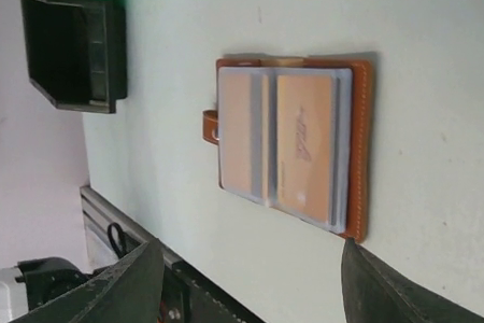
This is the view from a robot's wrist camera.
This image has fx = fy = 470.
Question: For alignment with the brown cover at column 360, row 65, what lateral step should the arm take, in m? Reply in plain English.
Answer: The left/right gap between the gripper fingers and the brown cover at column 360, row 65 measures 0.057 m right.

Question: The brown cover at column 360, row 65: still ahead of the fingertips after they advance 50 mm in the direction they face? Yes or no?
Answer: yes

